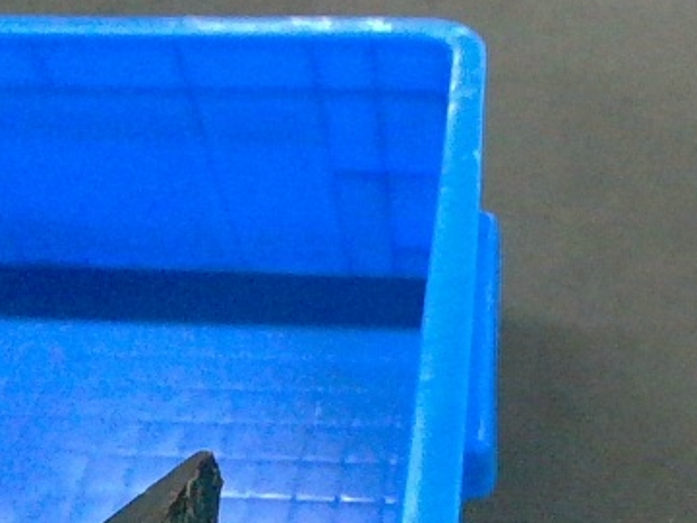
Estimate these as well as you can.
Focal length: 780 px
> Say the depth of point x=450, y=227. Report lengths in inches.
11.1 inches
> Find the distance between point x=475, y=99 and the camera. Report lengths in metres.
0.329 metres
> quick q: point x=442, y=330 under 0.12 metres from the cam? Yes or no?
no
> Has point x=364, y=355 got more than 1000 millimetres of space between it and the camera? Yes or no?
no
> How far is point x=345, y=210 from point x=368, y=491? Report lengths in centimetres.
15.6 centimetres
